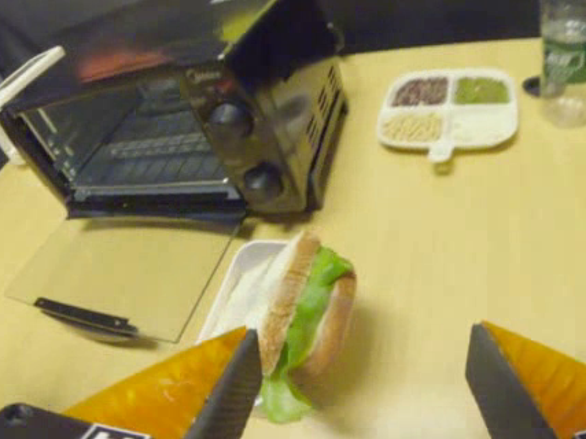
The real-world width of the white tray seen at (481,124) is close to 16.0 centimeters.
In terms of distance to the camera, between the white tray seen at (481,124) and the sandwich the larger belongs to the white tray.
